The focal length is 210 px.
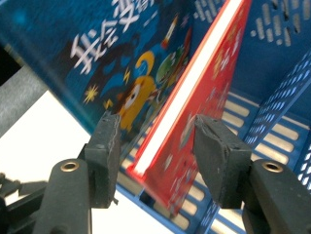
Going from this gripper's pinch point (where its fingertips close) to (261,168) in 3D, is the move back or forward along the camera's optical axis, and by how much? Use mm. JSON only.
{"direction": "back", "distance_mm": 42}

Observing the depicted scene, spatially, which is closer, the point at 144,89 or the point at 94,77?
the point at 94,77

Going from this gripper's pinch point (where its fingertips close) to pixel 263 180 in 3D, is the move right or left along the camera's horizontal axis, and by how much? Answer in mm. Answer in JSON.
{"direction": "right", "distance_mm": 32}

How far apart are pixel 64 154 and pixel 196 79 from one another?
1.072 ft

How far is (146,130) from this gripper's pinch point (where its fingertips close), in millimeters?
273

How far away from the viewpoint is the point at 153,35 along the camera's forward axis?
9.36 inches

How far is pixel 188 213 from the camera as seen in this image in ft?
1.053

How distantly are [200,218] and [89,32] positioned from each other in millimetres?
291

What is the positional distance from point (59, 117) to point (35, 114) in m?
0.056

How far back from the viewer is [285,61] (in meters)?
0.296

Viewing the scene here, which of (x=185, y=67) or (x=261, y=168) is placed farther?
(x=185, y=67)

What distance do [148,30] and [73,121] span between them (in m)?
0.257

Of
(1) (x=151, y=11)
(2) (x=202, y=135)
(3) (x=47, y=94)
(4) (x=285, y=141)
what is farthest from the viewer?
(3) (x=47, y=94)

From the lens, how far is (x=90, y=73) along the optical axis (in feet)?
0.590

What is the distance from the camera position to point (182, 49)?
335 millimetres

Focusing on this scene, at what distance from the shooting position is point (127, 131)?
1.021ft

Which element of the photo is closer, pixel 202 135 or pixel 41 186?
pixel 202 135

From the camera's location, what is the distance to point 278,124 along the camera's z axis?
1.229ft

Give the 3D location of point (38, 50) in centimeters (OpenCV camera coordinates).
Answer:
(-7.4, -4.2, 12.7)

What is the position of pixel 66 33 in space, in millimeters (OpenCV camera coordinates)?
(-61, -57, 139)

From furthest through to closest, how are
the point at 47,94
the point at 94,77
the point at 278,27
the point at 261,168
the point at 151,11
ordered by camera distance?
the point at 47,94 > the point at 278,27 > the point at 151,11 > the point at 94,77 > the point at 261,168

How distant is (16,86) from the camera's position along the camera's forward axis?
1.194 meters

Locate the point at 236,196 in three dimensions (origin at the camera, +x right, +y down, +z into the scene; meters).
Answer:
(0.029, 0.028, 0.078)

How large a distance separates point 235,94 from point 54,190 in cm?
39.3

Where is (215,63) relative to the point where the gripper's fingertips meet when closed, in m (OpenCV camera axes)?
(0.040, -0.044, 0.033)

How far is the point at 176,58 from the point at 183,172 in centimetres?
19.4

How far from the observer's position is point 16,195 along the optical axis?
28.3 cm
